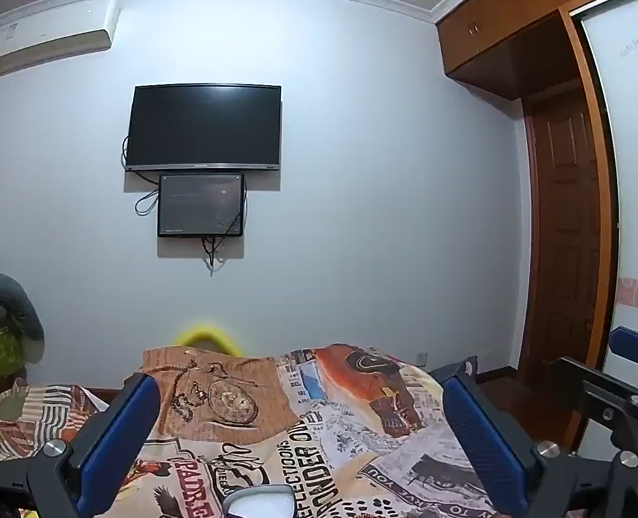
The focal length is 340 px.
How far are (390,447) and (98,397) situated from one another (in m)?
0.90

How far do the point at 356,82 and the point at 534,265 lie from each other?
1.64 m

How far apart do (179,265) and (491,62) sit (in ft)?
6.81

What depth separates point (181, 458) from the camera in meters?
0.53

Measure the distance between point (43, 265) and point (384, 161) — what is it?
1884 millimetres

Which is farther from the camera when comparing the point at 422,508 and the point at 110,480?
the point at 422,508

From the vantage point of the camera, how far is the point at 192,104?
4.589ft

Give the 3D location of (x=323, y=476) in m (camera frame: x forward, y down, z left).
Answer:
(0.439, 0.331, -0.011)

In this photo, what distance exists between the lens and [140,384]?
0.319 feet

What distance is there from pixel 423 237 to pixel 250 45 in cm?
143.2

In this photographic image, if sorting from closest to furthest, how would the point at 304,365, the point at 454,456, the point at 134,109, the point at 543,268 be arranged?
the point at 454,456 < the point at 304,365 < the point at 134,109 < the point at 543,268

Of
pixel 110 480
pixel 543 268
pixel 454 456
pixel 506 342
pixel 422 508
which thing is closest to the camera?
pixel 110 480

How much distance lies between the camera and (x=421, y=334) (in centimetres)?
188.6

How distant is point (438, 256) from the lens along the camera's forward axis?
74.28 inches

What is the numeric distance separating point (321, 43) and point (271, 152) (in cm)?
76.9

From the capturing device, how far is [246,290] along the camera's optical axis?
1591mm

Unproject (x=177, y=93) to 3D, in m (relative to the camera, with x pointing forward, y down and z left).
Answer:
(1.374, -0.807, 0.662)

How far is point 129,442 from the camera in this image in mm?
81

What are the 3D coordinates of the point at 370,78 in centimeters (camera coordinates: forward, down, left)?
(172.0, -103.5, -30.1)

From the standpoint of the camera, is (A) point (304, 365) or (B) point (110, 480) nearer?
(B) point (110, 480)

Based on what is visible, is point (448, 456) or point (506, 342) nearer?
point (448, 456)

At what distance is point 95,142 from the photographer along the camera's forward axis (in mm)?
1338

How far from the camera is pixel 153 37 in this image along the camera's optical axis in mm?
1372
